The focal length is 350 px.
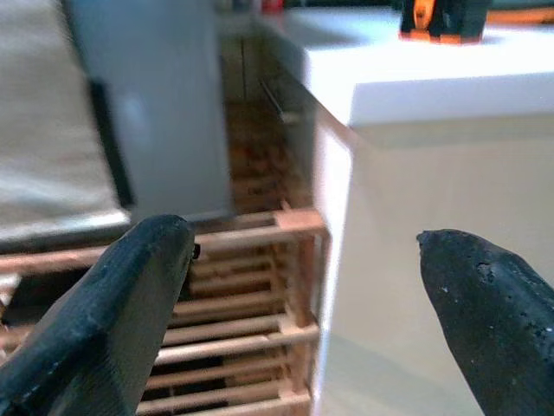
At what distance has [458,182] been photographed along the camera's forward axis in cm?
31.7

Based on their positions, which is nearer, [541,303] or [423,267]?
[541,303]

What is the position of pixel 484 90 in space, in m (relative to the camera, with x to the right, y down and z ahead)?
(0.159, -0.087, 0.265)

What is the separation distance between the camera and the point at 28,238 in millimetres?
319

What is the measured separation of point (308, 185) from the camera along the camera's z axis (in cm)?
41.9

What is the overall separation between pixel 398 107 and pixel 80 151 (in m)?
0.256

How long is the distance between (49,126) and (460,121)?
0.325 metres

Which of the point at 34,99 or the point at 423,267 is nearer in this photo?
the point at 423,267

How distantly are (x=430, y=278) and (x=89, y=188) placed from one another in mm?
293

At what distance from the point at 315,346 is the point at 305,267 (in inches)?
5.11

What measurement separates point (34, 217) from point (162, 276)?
29.7cm

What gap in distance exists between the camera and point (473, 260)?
2.93 inches

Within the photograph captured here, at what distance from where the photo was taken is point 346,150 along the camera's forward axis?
29.3 centimetres

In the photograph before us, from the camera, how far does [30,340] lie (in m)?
0.057

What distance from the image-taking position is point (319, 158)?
1.206 feet

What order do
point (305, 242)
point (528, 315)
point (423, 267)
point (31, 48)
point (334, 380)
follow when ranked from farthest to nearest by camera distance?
point (334, 380) → point (305, 242) → point (31, 48) → point (423, 267) → point (528, 315)

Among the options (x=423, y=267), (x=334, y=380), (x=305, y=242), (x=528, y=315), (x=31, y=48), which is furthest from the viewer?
(x=334, y=380)

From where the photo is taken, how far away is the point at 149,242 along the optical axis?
0.075m

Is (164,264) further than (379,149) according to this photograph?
No

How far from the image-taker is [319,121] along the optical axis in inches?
13.98

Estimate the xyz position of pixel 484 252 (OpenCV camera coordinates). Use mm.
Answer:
(44, 10, 74)

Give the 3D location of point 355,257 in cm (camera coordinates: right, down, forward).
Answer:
(8.2, 5.6, 36.3)

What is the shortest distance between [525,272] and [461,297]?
0.61 inches
